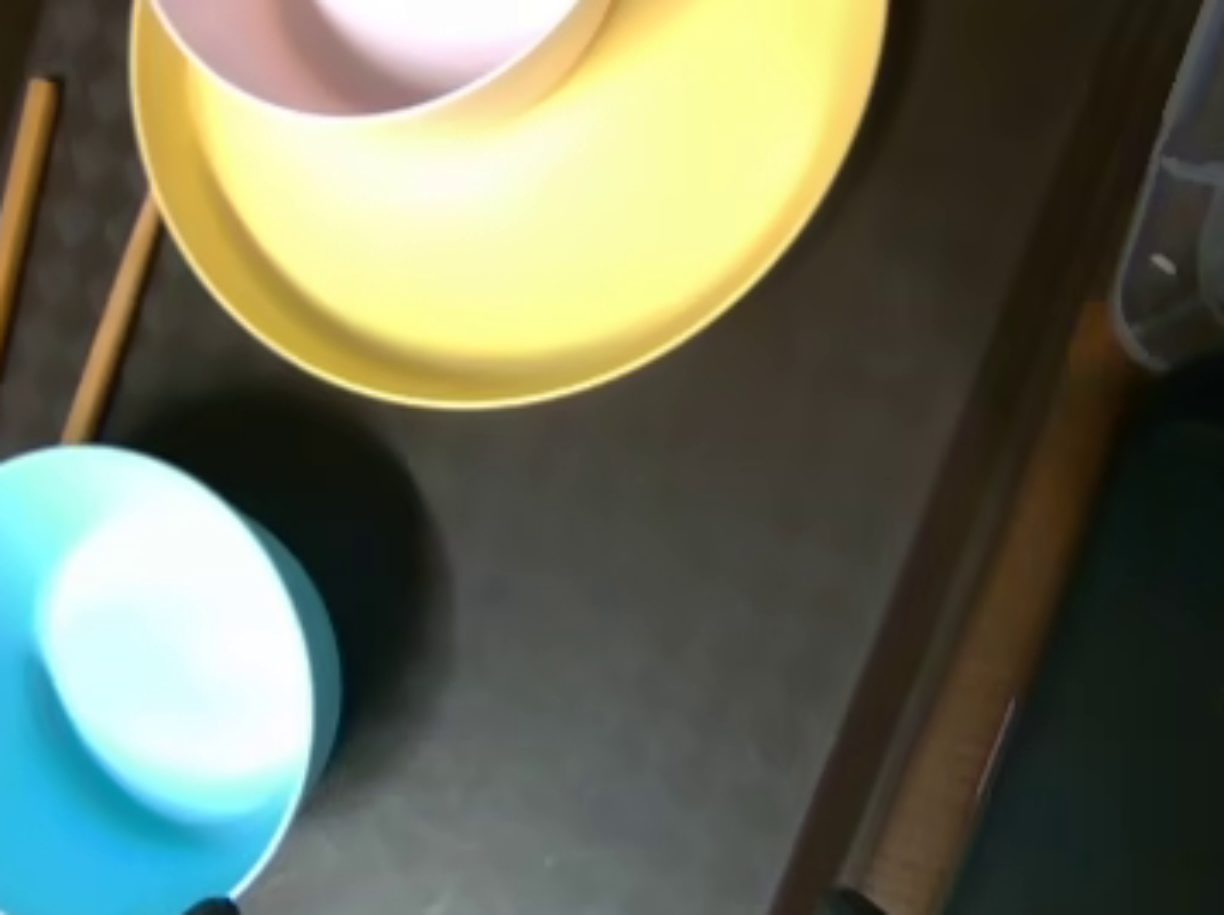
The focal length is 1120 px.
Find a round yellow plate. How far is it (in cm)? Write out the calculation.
Pixel: (468, 262)
Edges: (165, 209), (830, 177)
Span in pixels = sqrt((830 - 165)^2 + (209 - 177)^2) = 666 px
Physical span ≈ 16.5 cm
Distance from the camera = focal length * physical span / span in pixels = 1120 * 16.5 / 666 = 27.7 cm
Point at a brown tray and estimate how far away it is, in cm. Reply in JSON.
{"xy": [642, 570], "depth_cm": 27.8}
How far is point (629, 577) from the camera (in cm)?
27.8
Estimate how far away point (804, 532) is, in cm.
26.8
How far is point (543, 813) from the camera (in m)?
0.286
